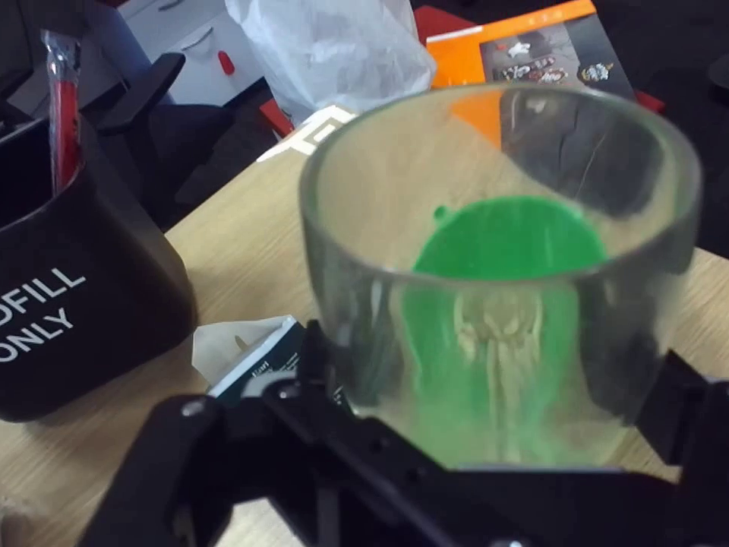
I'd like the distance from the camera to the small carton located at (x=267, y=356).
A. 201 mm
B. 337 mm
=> B
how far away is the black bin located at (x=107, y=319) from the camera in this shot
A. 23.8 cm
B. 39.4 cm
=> B
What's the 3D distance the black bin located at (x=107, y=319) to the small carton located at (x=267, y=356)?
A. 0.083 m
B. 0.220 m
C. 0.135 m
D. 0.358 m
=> C
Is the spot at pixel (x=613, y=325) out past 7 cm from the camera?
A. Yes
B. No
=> A
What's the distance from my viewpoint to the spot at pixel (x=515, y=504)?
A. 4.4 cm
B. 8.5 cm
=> B
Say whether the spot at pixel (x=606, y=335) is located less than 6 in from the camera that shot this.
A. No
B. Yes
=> B
